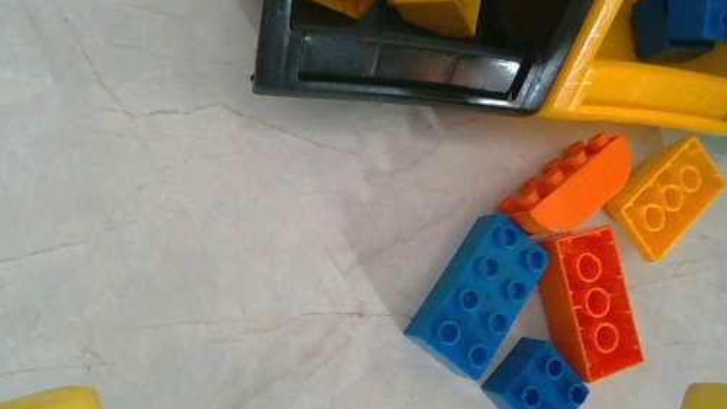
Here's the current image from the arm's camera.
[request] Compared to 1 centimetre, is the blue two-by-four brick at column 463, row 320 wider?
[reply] Yes.
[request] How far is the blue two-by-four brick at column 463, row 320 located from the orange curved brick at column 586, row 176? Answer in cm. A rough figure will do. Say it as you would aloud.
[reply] Eight centimetres.
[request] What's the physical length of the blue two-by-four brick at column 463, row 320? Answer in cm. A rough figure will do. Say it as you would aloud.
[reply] Six centimetres.
